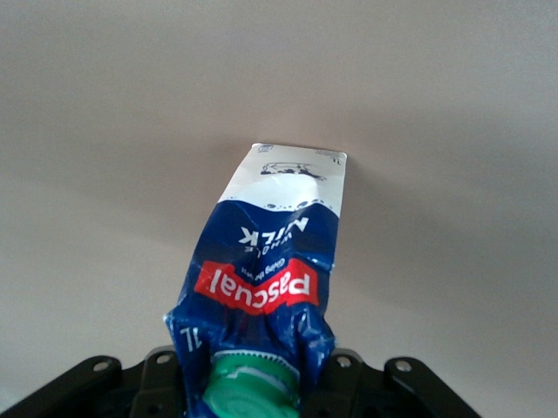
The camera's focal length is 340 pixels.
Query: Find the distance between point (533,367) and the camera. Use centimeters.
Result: 33.0
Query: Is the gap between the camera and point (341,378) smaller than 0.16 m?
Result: yep
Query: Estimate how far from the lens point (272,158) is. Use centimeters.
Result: 22.0
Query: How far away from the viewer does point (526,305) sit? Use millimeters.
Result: 298
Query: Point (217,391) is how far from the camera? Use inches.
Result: 4.0
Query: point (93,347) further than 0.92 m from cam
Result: nope
